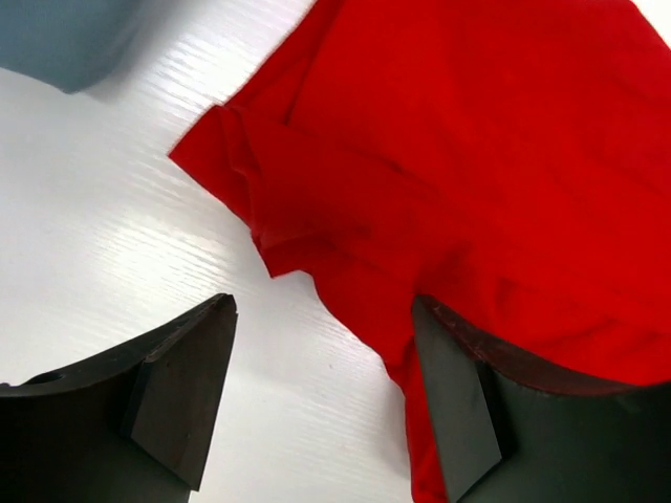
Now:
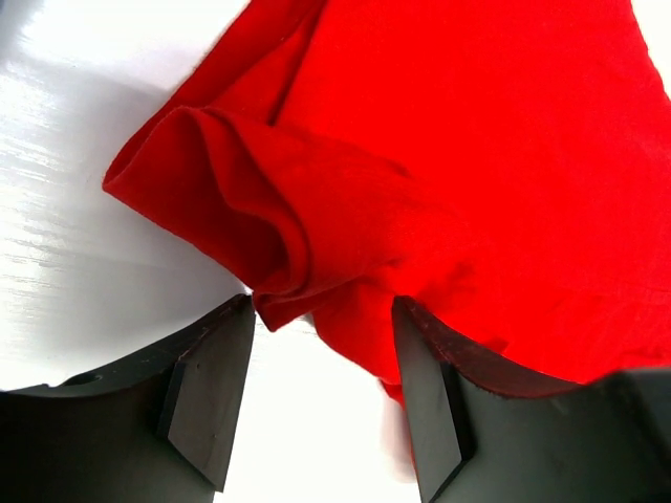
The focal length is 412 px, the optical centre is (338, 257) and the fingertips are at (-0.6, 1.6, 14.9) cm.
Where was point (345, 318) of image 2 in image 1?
[340, 290]
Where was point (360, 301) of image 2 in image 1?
[353, 277]
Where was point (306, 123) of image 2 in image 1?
[312, 121]
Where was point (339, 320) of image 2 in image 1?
[335, 291]
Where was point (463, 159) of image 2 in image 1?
[460, 164]
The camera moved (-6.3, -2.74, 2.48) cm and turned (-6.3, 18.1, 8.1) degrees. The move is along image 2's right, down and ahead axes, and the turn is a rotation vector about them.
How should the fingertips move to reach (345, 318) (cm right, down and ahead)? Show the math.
In image 1: (340, 290)
Lens distortion: small
With the camera's turn undone = (340, 290) rotated by (6.3, -18.1, -8.1) degrees = (208, 254)
Disparity in x = 208 - 345 = -137 px
Pixels from centre = 208 - 338 = -130 px
Depth = (focal length × move right - pixels from centre × move ahead) / disparity = (412 × (-6.3) - (-130) × 2.48) / (-137) = (-2595.6 - (-322.4)) / (-137) = -2273.2 / (-137) = 16.6 cm
Right of the camera = (x - centre x) × depth / focal length = (345 - 338) × 16.6 / 412 = 0.3 cm
Down from the camera = (y - centre y) × depth / focal length = (318 - 257) × 16.6 / 412 = 2.5 cm
Offset = (right, down, depth) - fingertips = (0.3, 2.5, 16.6) - (-0.6, 1.6, 14.9) = (0.9, 0.9, 1.7) cm
Would closing now pinch that exact spot? no
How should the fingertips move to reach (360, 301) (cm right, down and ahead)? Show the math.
In image 1: (353, 277)
Lens distortion: small
With the camera's turn undone = (353, 277) rotated by (6.3, -18.1, -8.1) degrees = (220, 238)
Disparity in x = 220 - 360 = -140 px
Pixels from centre = 220 - 338 = -118 px
Depth = (focal length × move right - pixels from centre × move ahead) / disparity = (412 × (-6.3) - (-118) × 2.48) / (-140) = (-2595.6 - (-292.64)) / (-140) = -2302.96 / (-140) = 16.4 cm
Right of the camera = (x - centre x) × depth / focal length = (360 - 338) × 16.4 / 412 = 0.9 cm
Down from the camera = (y - centre y) × depth / focal length = (301 - 257) × 16.4 / 412 = 1.8 cm
Offset = (right, down, depth) - fingertips = (0.9, 1.8, 16.4) - (-0.6, 1.6, 14.9) = (1.5, 0.2, 1.5) cm
Would closing now pinch that exact spot? maybe
